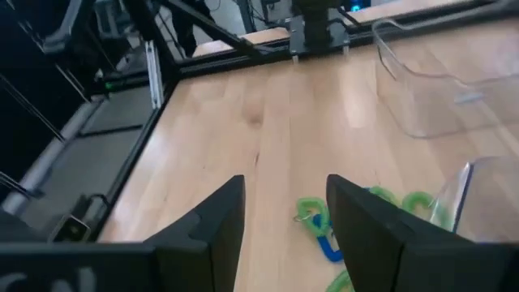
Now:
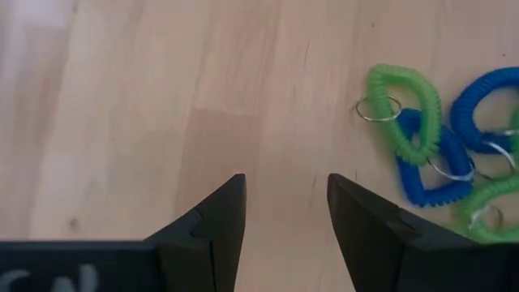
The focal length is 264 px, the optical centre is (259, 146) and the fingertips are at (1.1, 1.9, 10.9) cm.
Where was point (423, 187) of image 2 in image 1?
[332, 250]
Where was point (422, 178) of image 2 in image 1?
[333, 247]
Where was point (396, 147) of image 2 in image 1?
[313, 231]
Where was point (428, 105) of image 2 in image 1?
[322, 209]
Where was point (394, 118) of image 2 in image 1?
[309, 216]
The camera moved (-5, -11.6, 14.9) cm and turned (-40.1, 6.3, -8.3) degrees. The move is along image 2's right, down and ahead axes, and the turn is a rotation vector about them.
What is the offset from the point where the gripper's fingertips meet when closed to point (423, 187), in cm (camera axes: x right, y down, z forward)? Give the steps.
Same point in image 1: (332, 250)
Lens distortion: small
Corrected for the turn = (332, 250) rotated by (40.1, -6.3, 8.3) degrees = (298, 65)
Disparity in x = 298 - 423 = -125 px
Pixels from centre = 298 - 259 = 39 px
Depth = (focal length * move right - pixels from centre * move ahead) / disparity = (264 * (-5) - 39 * 14.9) / (-125) = (-1320 - 581.1) / (-125) = -1901.1 / (-125) = 15.2 cm
Right of the camera = (x - centre x) * depth / focal length = (423 - 259) * 15.2 / 264 = 9.4 cm
Down from the camera = (y - centre y) * depth / focal length = (187 - 146) * 15.2 / 264 = 2.4 cm
Offset = (right, down, depth) - fingertips = (9.4, 2.4, 15.2) - (1.1, 1.9, 10.9) = (8.3, 0.5, 4.3) cm
Between the fingers? no
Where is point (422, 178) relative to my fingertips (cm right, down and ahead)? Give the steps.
Same point in image 1: (333, 247)
Lens distortion: small
Corrected for the turn = (333, 247) rotated by (40.1, -6.3, 8.3) degrees = (299, 62)
Disparity in x = 299 - 422 = -123 px
Pixels from centre = 299 - 259 = 40 px
Depth = (focal length * move right - pixels from centre * move ahead) / disparity = (264 * (-5) - 40 * 14.9) / (-123) = (-1320 - 596) / (-123) = -1916 / (-123) = 15.6 cm
Right of the camera = (x - centre x) * depth / focal length = (422 - 259) * 15.6 / 264 = 9.6 cm
Down from the camera = (y - centre y) * depth / focal length = (178 - 146) * 15.6 / 264 = 1.9 cm
Offset = (right, down, depth) - fingertips = (9.6, 1.9, 15.6) - (1.1, 1.9, 10.9) = (8.5, 0.0, 4.7) cm
Between the fingers? no
